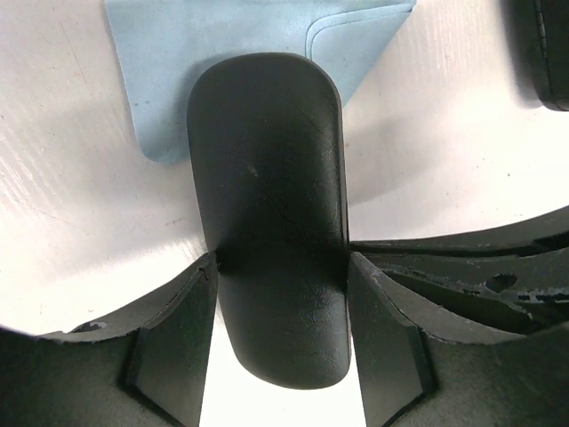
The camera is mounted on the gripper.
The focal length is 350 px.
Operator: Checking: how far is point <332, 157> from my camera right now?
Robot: The camera is 13.3 cm from point <332, 157>.
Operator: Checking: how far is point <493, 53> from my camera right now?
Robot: The camera is 19.2 cm from point <493, 53>.
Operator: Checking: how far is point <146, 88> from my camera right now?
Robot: The camera is 14.4 cm from point <146, 88>.
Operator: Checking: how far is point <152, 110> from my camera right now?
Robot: The camera is 14.8 cm from point <152, 110>.
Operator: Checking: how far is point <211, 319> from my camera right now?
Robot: The camera is 13.0 cm from point <211, 319>.
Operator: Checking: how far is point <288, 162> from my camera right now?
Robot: The camera is 13.3 cm from point <288, 162>.
